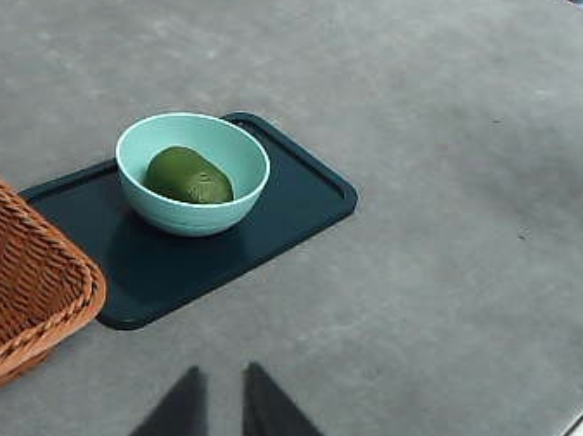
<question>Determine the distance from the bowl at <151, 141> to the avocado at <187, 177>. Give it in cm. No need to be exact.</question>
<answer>about 5 cm</answer>
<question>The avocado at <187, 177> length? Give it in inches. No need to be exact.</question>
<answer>about 3 in</answer>
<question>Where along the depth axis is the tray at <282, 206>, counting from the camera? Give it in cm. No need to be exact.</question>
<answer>about 67 cm</answer>
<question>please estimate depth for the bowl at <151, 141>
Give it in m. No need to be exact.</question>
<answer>about 0.65 m</answer>
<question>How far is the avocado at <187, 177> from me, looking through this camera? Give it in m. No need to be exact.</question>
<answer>about 0.62 m</answer>
